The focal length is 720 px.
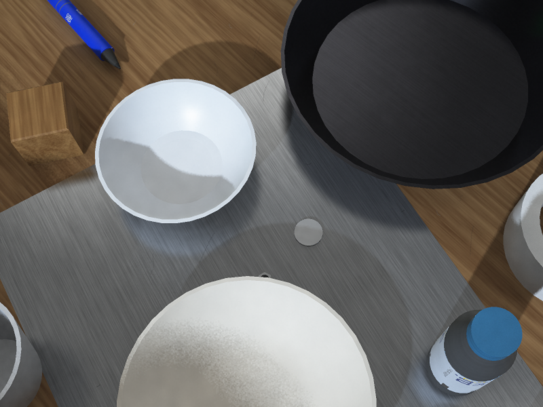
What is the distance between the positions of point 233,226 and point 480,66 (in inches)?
10.18

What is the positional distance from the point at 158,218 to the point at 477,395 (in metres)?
0.270

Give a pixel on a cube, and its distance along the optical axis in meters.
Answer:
(44, 123), 0.569 meters

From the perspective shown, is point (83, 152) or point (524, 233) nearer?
point (524, 233)

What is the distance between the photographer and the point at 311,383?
526 millimetres

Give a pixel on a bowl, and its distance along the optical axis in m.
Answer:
[175, 150], 0.604 m

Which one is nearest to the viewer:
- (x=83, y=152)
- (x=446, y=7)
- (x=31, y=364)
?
(x=31, y=364)

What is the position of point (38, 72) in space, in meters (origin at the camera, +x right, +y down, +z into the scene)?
(-0.209, -0.117, 0.643)

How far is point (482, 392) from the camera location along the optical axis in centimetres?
52.5

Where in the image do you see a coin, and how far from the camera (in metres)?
(308, 232), 0.574 metres

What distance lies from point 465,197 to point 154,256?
0.257 meters

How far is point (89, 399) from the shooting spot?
531mm

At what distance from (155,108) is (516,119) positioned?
30.5 centimetres

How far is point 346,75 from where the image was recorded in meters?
0.627

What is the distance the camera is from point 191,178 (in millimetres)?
594

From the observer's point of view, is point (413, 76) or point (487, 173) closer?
point (487, 173)

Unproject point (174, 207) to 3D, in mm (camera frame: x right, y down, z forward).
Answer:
(-78, 3, 580)

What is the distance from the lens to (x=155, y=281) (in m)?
0.565

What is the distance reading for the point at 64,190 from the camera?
1.958 feet

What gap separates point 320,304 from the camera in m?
0.515

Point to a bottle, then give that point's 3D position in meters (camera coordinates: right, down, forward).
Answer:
(474, 351), at (0.123, 0.089, 0.432)
